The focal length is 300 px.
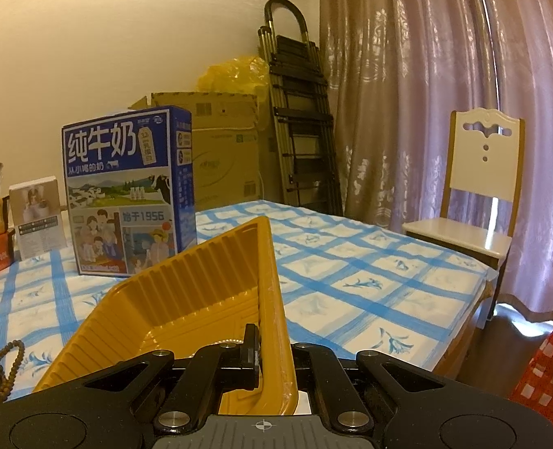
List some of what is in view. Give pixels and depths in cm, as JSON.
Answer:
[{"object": "white-backed wooden chair", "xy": [480, 196], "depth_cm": 120.9}, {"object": "folded black stepladder", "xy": [297, 118], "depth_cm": 168.5}, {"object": "plain cream wall", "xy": [60, 57], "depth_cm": 94.4}]

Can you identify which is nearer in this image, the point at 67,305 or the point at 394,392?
the point at 394,392

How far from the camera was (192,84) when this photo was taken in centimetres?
138.3

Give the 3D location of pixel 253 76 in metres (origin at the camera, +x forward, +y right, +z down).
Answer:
(1.324, -0.099, -0.706)

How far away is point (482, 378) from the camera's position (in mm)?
837

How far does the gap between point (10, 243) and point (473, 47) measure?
6.280 feet

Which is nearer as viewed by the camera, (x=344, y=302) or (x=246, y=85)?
(x=344, y=302)

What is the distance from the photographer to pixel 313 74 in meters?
1.79

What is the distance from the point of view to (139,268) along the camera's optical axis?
0.48 m

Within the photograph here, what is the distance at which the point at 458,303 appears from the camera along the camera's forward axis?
0.38 metres

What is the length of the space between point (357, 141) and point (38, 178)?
166.9 centimetres

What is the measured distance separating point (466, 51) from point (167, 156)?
1508mm

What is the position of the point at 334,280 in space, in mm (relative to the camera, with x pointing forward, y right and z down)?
(481, 94, 89)

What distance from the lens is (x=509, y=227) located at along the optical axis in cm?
103.0

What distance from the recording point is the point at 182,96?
2.830 ft

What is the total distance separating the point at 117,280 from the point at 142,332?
0.722 ft

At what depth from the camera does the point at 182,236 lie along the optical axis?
473mm

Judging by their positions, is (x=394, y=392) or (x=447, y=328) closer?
(x=394, y=392)
